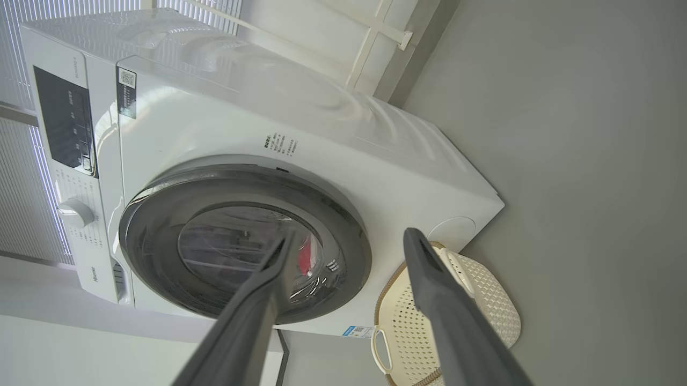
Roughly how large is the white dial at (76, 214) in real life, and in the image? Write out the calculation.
Real span ≈ 5.4 cm
Edge pixels: (68, 199), (83, 227)
Span in pixels = √((83 − 68)² + (227 − 199)²) = 32 px
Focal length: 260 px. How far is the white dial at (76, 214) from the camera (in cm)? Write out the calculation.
Distance = focal length × real span ÷ span in pixels = 260 × 5.4 ÷ 32 = 43.9 cm
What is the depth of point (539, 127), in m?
0.538
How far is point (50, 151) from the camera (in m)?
0.398
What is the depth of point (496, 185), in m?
0.603
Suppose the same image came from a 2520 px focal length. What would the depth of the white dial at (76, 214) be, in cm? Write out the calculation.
Distance = focal length × real span ÷ span in pixels = 2520 × 5.4 ÷ 32 = 425.2 cm
